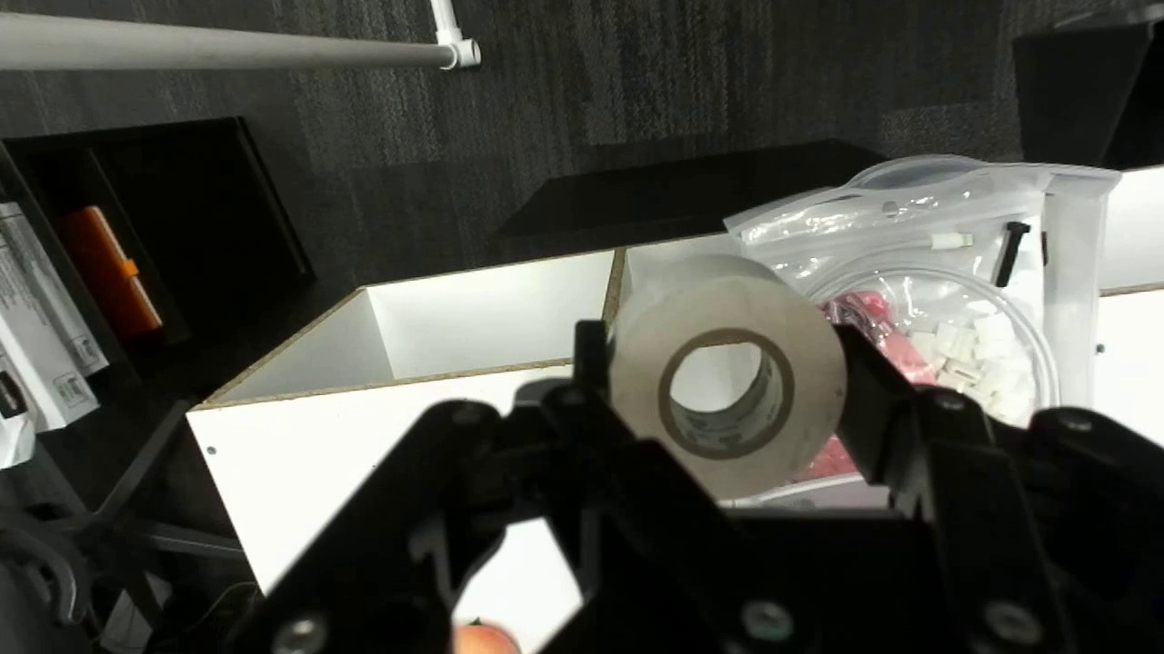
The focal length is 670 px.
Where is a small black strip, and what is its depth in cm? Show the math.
Location: (1012, 254)
Edge pixels: (994, 285), (1020, 221)
Apparent size = √((1020 − 994)² + (285 − 221)²) = 69 px
Physical size ≈ 3.2 cm
Depth = focal length × physical size ÷ apparent size = 670 × 3.2 ÷ 69 = 31.1 cm
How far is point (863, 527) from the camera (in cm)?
9.3
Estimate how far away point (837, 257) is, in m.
0.336
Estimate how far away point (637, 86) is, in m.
1.108
